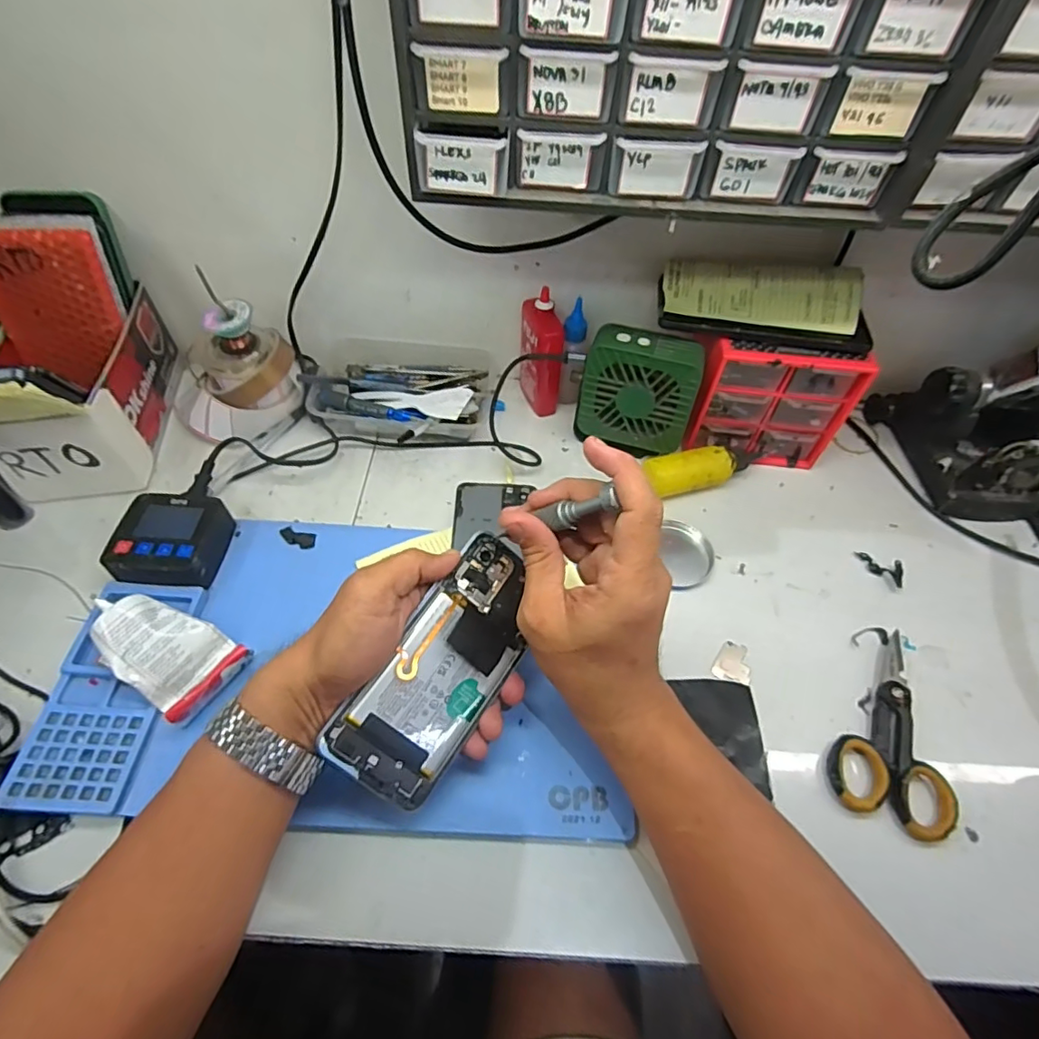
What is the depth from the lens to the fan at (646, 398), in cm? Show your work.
Edges: (665, 333), (635, 456)
Real span across the line of sight: about 11.4 cm
Span in pixels = sqrt((665 - 635)^2 + (456 - 333)^2) = 127 px
Focal length: about 560 px
Distance from the camera = focal length * real span / span in pixels = 560 * 11.4 / 127 = 50.3 cm
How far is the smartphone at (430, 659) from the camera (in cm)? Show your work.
Edges: (524, 563), (356, 781)
Real span across the line of sight: about 16.8 cm
Span in pixels = sqrt((524 - 356)^2 + (781 - 563)^2) = 275 px
Distance from the camera = focal length * real span / span in pixels = 560 * 16.8 / 275 = 34.2 cm
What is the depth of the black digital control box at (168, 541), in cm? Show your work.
Edges: (108, 541), (231, 541)
Real span across the line of sight: about 9.6 cm
Span in pixels = 231 - 108 = 123 px
Distance from the camera = focal length * real span / span in pixels = 560 * 9.6 / 123 = 43.7 cm
